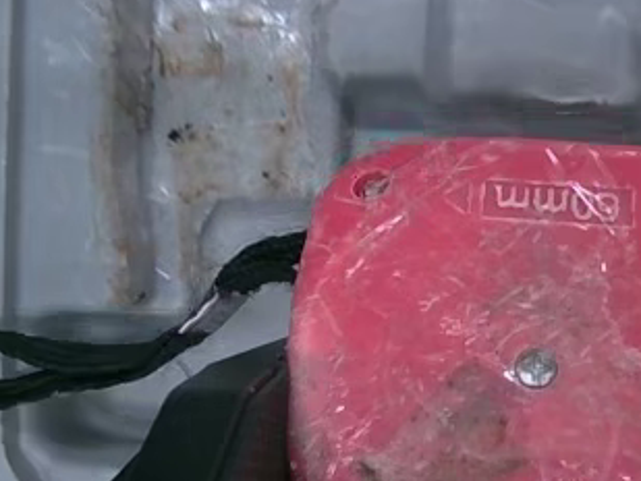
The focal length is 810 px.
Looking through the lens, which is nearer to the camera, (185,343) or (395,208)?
(395,208)

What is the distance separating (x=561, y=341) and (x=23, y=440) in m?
0.09

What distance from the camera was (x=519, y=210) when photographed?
0.294 feet

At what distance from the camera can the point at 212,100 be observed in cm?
13.5

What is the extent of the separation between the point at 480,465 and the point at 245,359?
30 millimetres

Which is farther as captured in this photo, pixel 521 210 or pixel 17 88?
pixel 17 88

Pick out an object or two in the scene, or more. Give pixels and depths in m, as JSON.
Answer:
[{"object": "tape measure", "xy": [548, 384], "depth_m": 0.082}]

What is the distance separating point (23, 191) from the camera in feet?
0.45

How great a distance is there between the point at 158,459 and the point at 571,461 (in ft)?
0.13

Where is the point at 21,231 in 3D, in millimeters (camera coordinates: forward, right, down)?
(136, -46, -1)

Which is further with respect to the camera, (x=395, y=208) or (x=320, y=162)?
(x=320, y=162)

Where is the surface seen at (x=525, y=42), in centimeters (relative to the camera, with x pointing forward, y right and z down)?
(12.5, 3.2, -3.1)

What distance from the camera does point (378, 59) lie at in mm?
130

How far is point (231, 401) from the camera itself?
83 millimetres

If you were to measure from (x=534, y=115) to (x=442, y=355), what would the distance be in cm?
5.3

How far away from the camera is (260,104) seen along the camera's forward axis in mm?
133

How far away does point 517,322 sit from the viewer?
3.35 inches

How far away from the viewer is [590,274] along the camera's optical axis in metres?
0.09
